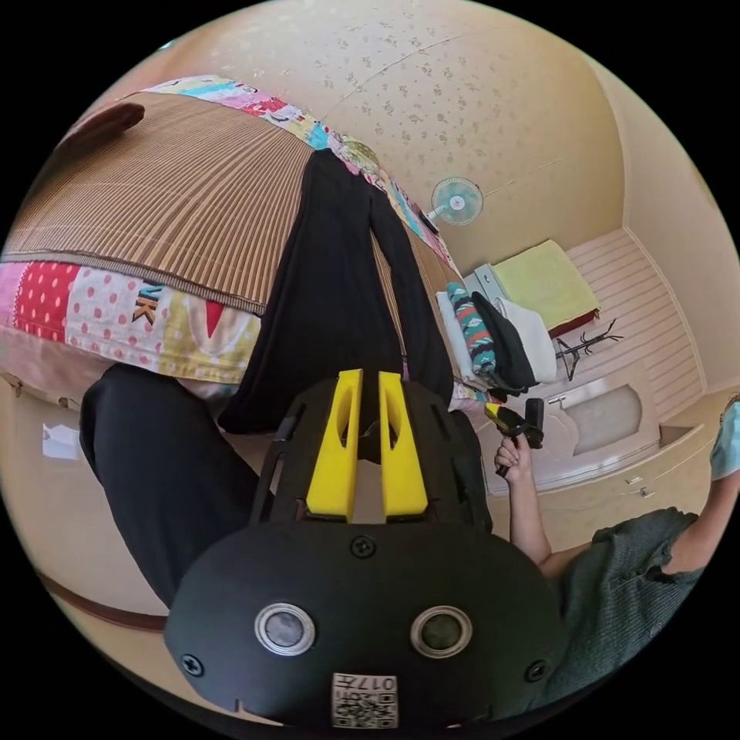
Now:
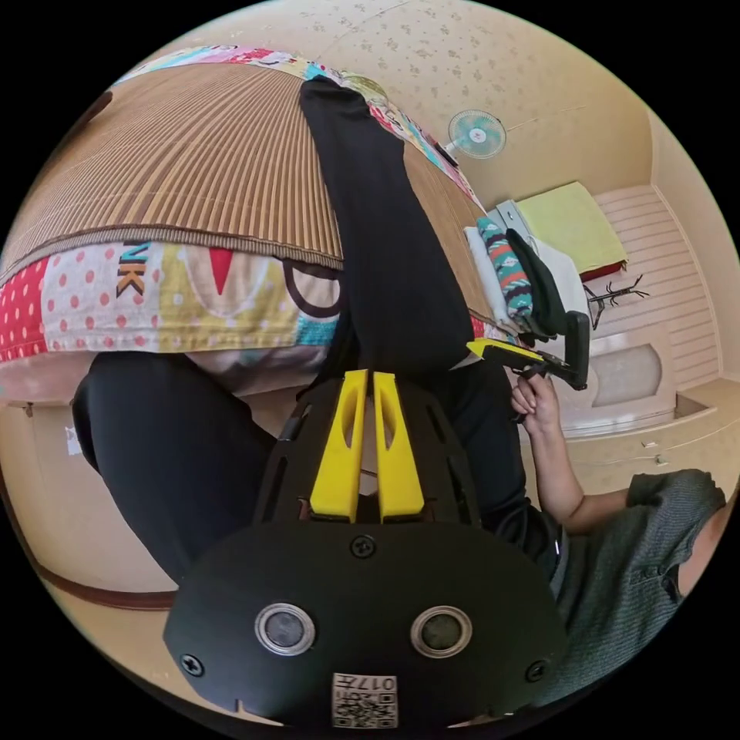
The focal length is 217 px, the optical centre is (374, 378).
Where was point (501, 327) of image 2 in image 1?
[468, 383]
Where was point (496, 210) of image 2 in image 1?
[473, 275]
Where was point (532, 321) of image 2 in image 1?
[497, 376]
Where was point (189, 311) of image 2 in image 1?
[184, 346]
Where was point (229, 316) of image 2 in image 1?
[214, 355]
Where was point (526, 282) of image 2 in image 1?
[489, 340]
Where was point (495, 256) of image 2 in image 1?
[462, 317]
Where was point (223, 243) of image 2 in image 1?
[217, 298]
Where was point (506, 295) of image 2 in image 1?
[471, 353]
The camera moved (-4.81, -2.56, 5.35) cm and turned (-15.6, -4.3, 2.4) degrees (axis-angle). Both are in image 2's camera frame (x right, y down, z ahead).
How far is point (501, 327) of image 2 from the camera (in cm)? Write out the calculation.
In image 1: (468, 383)
Lens distortion: too large to triangulate
Estimated depth ≈ 79.5 cm
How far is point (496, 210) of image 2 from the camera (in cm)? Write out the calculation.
In image 1: (473, 275)
Lens distortion: too large to triangulate
Estimated depth ≈ 203.8 cm
